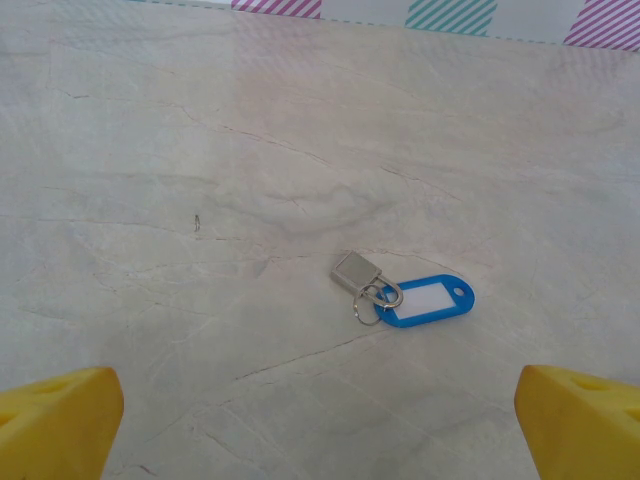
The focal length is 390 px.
- Where does the blue key tag at [425, 300] sit laterally compared with the fingertips? Tell me briefly.
- Just about 5.1cm right.
- Estimate how much forward motion is left before the fingertips come level with the blue key tag at [425, 300]. Tell me briefly.
- 8.3cm along the approach axis.
